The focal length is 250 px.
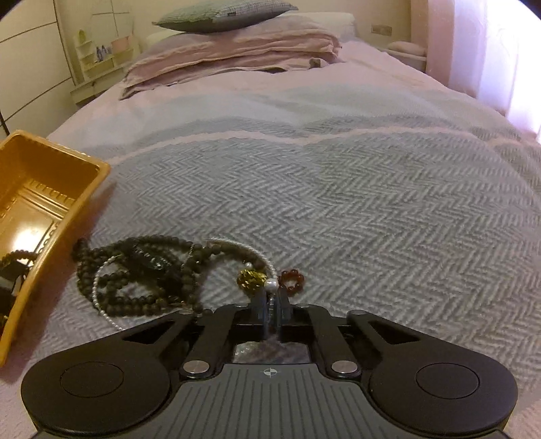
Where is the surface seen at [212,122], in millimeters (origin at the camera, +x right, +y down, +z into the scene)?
(-83, -165, 346)

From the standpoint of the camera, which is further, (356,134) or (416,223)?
(356,134)

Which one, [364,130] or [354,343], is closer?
[354,343]

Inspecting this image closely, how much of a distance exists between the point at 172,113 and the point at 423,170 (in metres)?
0.429

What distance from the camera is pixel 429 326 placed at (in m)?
0.125

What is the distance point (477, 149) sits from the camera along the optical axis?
0.749 feet

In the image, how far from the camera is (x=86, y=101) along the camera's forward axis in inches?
56.66

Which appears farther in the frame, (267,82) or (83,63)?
(83,63)

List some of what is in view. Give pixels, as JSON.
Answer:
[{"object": "thin pearl strand", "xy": [272, 284]}]

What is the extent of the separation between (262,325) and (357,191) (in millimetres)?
172

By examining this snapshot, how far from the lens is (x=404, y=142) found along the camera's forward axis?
252 millimetres

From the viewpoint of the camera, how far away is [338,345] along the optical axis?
0.215 ft

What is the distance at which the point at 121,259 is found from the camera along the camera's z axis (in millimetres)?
197

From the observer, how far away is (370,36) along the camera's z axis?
138.0cm

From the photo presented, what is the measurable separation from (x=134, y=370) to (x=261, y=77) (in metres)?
0.715

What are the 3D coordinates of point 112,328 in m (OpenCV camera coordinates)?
(-0.117, 0.072, 0.153)

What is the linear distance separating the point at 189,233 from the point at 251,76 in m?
0.588

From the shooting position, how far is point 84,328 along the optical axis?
15.2 cm
